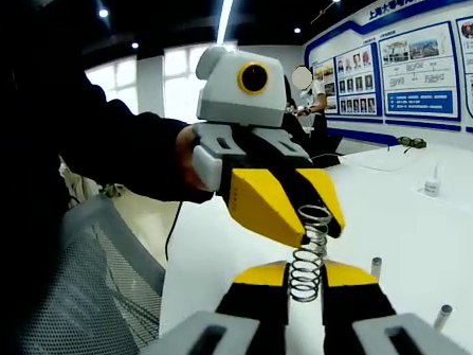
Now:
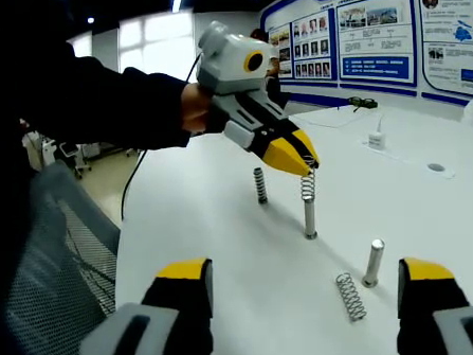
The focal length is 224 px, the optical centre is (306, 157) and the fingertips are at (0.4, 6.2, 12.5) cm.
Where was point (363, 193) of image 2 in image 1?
[423, 248]
